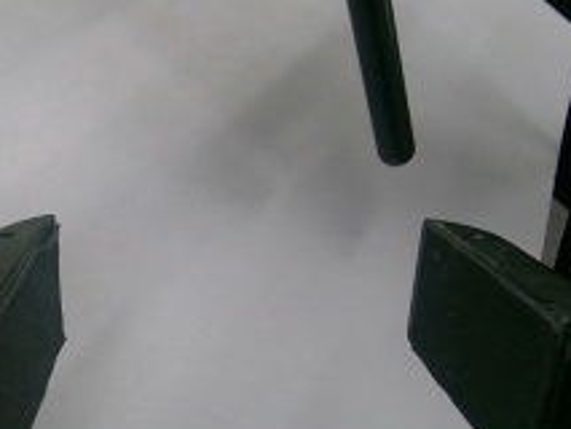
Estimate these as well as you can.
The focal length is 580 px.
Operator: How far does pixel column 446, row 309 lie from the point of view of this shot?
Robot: 95 millimetres.
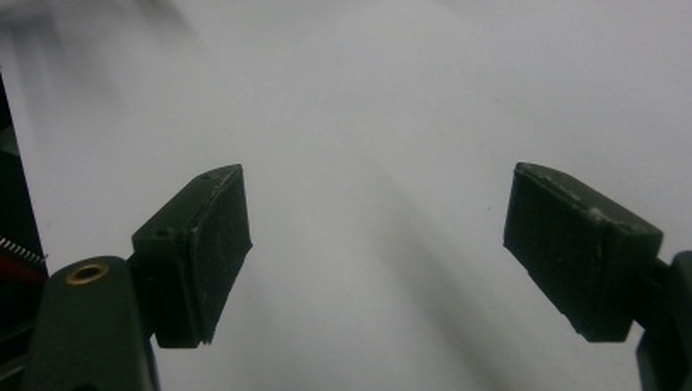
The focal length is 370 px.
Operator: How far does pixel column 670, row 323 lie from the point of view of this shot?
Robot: 62 millimetres.
